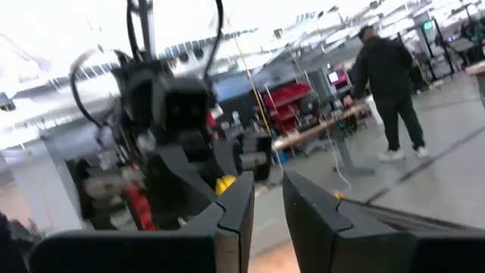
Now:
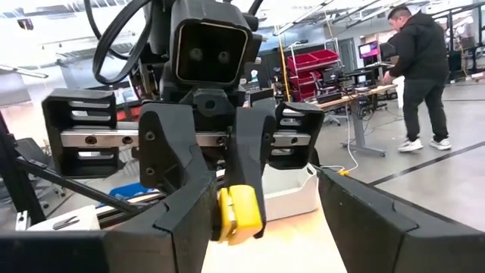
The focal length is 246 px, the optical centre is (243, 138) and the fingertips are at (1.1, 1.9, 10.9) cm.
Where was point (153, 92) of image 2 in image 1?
[135, 149]
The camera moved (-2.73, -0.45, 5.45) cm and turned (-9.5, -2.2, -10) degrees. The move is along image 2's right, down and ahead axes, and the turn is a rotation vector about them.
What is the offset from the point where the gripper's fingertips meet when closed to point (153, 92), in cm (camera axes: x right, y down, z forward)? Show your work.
Same point in image 1: (135, 149)
Lens distortion: small
With the camera's turn undone = (135, 149) rotated by (9.5, 2.2, 10) degrees = (148, 90)
Shift in x = 148 − 153 = -5 px, too small to triangulate
Depth by eye ≈ 27.2 cm
Right of the camera = (x − centre x) × depth / focal length = (153 − 243) × 27.2 / 246 = -10.0 cm
Down from the camera = (y − centre y) × depth / focal length = (92 − 138) × 27.2 / 246 = -5.1 cm
Offset = (right, down, depth) − fingertips = (-10.0, -5.1, 27.2) − (1.1, 1.9, 10.9) = (-11.1, -7.0, 16.3) cm
Between the fingers? no
